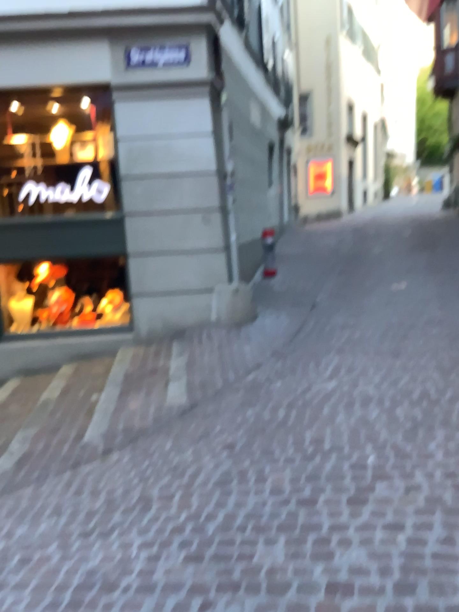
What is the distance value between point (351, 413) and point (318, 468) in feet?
2.58

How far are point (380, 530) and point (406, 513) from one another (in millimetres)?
170

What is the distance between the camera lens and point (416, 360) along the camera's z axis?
14.1ft

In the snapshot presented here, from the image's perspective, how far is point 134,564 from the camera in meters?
2.26

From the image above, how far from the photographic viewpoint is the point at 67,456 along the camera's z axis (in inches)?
145

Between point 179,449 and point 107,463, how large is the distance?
0.49m

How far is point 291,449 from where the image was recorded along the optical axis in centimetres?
312

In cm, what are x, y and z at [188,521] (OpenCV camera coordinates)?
(-19, 109, 253)

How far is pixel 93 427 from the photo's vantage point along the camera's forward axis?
4.09m

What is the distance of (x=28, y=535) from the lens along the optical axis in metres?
2.68

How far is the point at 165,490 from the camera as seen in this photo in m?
2.89

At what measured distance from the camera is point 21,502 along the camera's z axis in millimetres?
3119

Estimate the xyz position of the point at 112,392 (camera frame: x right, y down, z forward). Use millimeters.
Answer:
(-1073, 857, 4758)

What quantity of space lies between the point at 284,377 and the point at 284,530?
2188 mm

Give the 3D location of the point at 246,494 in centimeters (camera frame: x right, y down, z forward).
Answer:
(9, 101, 267)

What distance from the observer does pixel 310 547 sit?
2.15 meters
